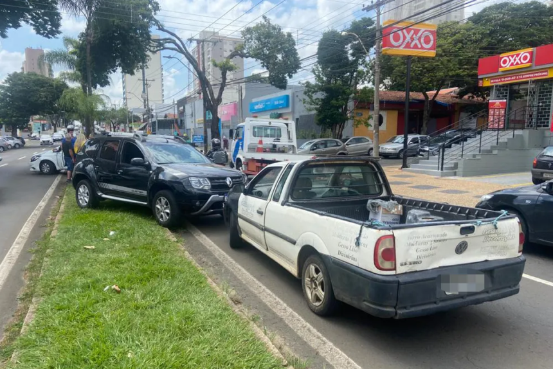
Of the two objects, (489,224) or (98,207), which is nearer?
(489,224)

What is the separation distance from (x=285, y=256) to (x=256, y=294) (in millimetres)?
551

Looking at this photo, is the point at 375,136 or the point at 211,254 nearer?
the point at 211,254

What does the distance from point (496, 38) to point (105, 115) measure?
110 ft

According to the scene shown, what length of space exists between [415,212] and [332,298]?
1477 millimetres

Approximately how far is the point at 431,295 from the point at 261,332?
1.46 m

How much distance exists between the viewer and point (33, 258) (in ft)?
19.7

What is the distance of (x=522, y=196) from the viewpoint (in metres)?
6.41

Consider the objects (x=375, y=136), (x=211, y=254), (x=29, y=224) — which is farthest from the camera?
(x=375, y=136)

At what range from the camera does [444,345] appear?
355cm

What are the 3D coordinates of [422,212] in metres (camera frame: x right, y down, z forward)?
(1.64, 0.31, 4.53)

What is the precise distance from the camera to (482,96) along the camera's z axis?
36.4 m

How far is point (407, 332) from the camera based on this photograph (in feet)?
12.5

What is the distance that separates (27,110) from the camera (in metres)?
61.4

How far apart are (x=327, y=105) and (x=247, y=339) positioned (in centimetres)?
2907

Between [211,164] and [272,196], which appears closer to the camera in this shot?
[272,196]

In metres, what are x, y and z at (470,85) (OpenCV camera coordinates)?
(16.76, -8.53, 34.81)

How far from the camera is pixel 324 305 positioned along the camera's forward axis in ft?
12.8

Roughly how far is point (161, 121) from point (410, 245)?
1725 inches

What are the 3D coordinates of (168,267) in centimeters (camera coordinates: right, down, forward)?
(-133, 102, 498)

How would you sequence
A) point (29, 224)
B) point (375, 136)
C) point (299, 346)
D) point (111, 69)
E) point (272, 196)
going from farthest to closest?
point (111, 69) > point (375, 136) > point (29, 224) > point (272, 196) > point (299, 346)

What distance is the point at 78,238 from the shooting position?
6.43 meters

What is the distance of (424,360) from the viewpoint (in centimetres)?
332
